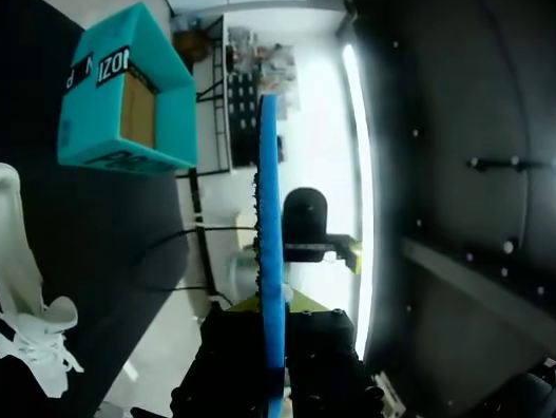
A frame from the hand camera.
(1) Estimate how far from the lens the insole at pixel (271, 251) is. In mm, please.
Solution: 62 millimeters
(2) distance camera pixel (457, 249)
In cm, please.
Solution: 187.6 centimeters
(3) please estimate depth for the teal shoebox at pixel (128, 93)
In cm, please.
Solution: 43.1 centimeters
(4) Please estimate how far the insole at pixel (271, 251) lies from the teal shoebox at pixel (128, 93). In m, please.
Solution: 0.625 meters
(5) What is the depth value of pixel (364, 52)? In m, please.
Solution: 2.501 meters
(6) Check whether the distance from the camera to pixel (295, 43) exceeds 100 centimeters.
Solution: yes
